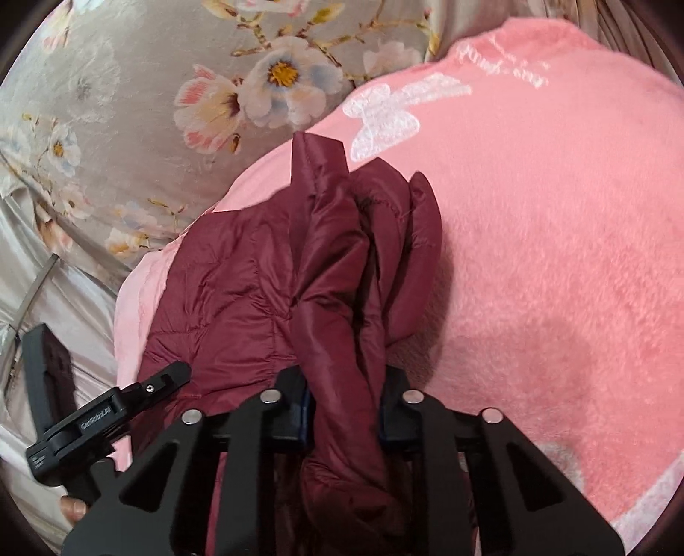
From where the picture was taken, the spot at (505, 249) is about 5.5 in away.
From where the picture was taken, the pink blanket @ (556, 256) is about 4.5 in away.
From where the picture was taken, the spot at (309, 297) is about 3.9 in away.
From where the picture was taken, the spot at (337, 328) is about 3.7 in away.
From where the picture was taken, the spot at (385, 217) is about 4.8 in away.
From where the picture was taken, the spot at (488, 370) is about 4.4 in away.
